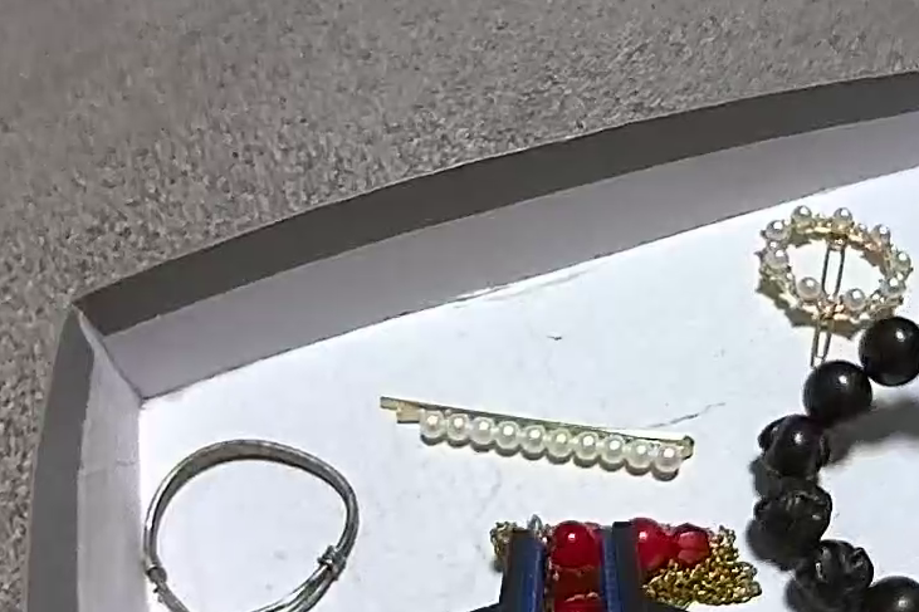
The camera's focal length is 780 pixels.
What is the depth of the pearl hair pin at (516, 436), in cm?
16.8
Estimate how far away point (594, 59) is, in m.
0.273
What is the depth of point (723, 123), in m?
0.187
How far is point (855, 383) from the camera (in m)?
0.154
